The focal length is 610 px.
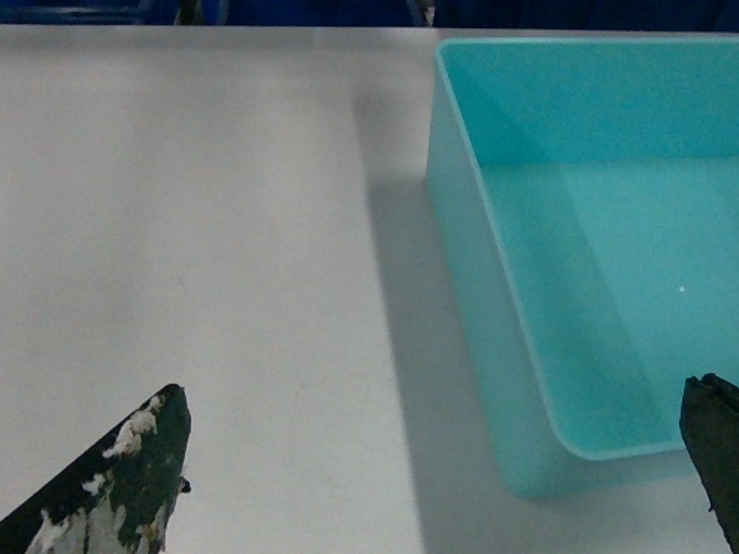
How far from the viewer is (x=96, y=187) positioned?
39.4cm

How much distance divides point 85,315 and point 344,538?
0.608 feet

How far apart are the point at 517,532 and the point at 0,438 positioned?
9.92 inches

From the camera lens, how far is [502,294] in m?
0.258

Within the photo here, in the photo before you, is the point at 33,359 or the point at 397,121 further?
the point at 397,121

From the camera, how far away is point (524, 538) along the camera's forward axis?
0.283m

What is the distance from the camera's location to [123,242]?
0.369 metres

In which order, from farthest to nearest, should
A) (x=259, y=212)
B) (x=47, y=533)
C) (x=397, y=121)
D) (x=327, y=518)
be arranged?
(x=397, y=121) > (x=259, y=212) > (x=327, y=518) > (x=47, y=533)

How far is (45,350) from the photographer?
32.6cm

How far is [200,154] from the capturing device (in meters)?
0.416

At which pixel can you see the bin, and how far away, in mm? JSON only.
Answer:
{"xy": [645, 256], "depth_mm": 387}

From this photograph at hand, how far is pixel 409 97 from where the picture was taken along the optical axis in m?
0.464

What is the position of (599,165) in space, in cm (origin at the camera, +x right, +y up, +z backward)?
(16.6, 8.1, -43.0)

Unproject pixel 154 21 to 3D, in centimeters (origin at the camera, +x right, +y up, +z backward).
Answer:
(-37.4, 44.6, -105.4)

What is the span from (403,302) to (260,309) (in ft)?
0.270

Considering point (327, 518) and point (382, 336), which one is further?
point (382, 336)

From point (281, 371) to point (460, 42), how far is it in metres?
0.209

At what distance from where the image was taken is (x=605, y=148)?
0.421 meters
